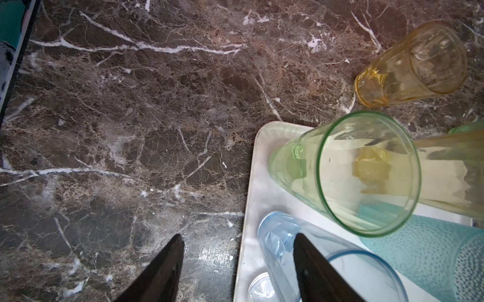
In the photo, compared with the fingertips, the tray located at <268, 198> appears higher.
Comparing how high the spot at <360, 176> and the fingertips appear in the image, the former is higher.
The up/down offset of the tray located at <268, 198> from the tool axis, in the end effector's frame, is 0.09 m down.
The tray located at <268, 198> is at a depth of 0.25 m.
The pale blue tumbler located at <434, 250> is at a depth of 0.17 m.
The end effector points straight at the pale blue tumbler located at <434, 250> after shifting 0.20 m right and 0.07 m down.
